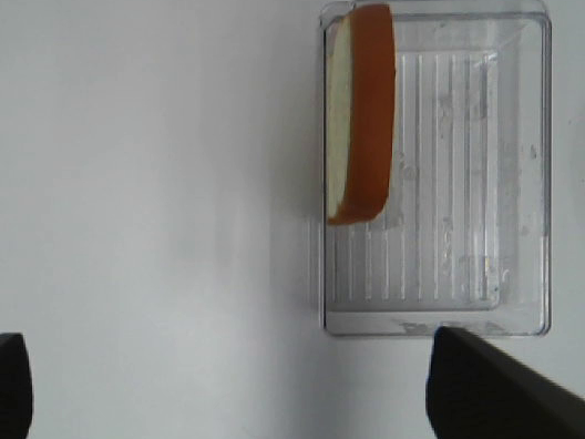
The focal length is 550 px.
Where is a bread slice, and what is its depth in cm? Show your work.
Pixel: (359, 91)
Edge pixels: (360, 7), (360, 221)
Size in pixels = 221 - 7 = 214 px
Actual size ≈ 10.0 cm
Depth = focal length * actual size / size in pixels = 550 * 10.0 / 214 = 25.7 cm
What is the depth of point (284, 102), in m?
0.372
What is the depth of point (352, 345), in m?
0.373
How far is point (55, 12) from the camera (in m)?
0.374
